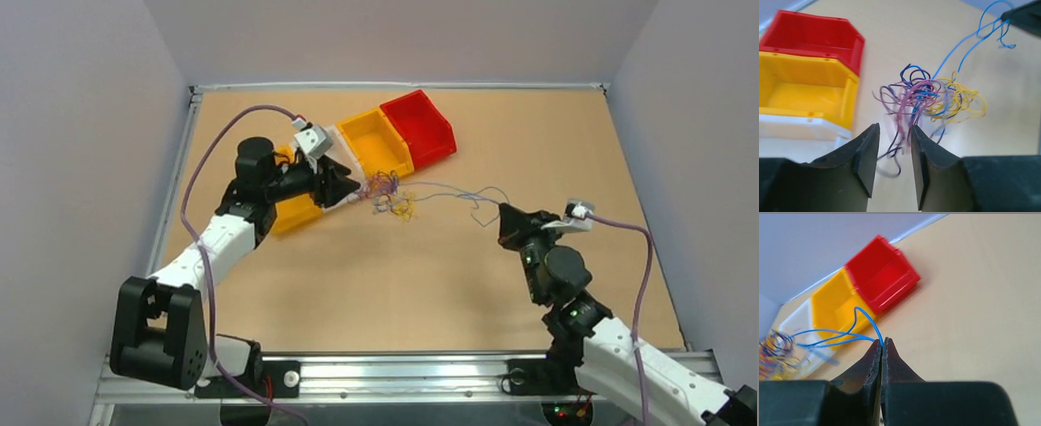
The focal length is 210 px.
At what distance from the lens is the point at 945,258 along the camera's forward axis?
0.45 meters

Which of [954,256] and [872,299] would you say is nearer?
[954,256]

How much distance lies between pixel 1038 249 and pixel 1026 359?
18.7 cm

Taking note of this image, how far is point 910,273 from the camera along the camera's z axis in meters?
0.42

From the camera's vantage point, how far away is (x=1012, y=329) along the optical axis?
29.1 cm

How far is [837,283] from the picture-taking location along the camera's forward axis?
1.756 feet

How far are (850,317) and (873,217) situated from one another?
29.3 cm

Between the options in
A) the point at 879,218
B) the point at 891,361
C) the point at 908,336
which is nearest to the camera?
the point at 891,361

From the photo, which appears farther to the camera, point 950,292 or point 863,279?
point 863,279

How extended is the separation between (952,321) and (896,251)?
18.4cm

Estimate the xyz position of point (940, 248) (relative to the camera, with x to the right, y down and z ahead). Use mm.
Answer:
(92, -163, 480)

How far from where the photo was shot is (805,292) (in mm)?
820

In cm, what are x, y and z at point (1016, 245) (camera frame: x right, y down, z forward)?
(20.1, -12.9, 36.5)

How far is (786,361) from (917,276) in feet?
1.20

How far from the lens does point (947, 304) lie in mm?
378

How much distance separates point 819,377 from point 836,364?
2.06 inches

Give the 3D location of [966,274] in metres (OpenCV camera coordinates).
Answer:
(0.122, -0.084, 0.393)

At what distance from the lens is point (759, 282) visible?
80.2cm

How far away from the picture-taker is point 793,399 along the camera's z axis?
3.2cm

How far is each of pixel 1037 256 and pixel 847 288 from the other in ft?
1.38

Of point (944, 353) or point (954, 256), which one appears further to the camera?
point (954, 256)

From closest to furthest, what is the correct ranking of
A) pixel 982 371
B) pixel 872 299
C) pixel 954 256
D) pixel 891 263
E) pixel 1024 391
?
pixel 1024 391, pixel 982 371, pixel 954 256, pixel 872 299, pixel 891 263

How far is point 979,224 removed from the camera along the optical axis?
0.45 meters
